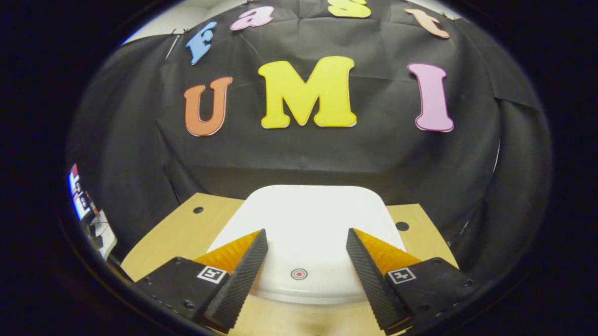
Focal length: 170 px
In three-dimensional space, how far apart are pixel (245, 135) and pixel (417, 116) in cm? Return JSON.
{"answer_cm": 66.2}
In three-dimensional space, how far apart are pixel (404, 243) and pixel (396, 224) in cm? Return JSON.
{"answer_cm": 10.5}
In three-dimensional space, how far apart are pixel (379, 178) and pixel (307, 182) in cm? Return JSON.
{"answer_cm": 28.2}
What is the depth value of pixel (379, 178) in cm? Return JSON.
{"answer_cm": 55.9}
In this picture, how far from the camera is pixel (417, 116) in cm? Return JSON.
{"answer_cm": 41.9}
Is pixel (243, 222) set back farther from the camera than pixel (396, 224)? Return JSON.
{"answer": false}
